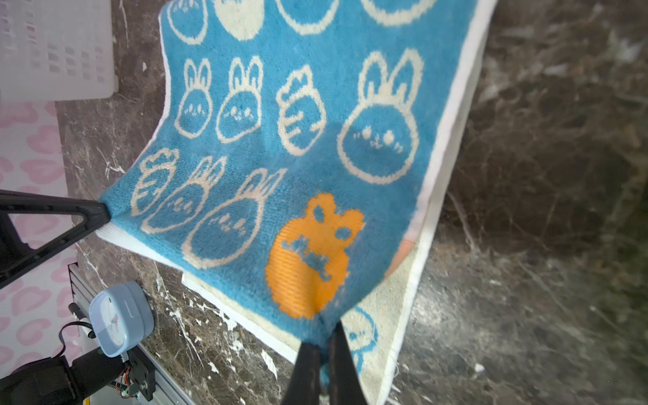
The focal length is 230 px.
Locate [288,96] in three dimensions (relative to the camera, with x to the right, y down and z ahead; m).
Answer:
(-0.023, -0.067, 0.154)

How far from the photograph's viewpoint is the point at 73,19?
0.26 m

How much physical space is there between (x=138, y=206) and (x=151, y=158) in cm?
4.6

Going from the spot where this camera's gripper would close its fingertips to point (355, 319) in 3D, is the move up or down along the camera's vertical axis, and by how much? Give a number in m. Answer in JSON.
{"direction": "down", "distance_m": 0.029}

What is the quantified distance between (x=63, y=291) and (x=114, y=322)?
415mm

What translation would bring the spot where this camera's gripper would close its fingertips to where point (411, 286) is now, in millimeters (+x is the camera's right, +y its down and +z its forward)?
(58, -1, 50)

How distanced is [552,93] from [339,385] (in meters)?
0.14

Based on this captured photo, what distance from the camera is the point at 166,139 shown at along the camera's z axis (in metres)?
0.21

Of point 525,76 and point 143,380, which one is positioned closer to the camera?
point 525,76

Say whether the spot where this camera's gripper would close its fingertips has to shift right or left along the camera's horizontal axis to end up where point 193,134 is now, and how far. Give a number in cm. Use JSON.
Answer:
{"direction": "left", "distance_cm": 11.4}

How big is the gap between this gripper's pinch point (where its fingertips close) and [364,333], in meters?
0.09

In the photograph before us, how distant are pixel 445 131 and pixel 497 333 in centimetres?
10.8

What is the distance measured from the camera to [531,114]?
0.11 metres

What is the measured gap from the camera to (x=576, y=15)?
95mm

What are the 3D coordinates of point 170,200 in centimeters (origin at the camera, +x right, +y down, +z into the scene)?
(-11.7, -0.2, 17.5)

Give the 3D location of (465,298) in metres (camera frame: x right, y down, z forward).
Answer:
(0.082, 0.051, 0.131)

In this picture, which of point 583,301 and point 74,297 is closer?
point 583,301

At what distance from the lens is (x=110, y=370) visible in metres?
0.39

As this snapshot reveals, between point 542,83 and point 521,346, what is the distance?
4.86 inches

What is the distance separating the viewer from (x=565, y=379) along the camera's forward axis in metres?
0.11

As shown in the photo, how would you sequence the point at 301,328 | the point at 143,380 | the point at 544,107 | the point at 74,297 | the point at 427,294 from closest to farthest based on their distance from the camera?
1. the point at 301,328
2. the point at 544,107
3. the point at 427,294
4. the point at 143,380
5. the point at 74,297

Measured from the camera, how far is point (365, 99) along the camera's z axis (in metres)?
0.13

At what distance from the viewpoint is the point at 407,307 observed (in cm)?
14.8

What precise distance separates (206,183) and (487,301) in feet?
0.64

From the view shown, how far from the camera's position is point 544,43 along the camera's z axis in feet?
0.33

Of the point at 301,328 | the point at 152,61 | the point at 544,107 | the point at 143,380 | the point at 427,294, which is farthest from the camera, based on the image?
the point at 143,380

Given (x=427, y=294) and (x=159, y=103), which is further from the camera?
(x=159, y=103)
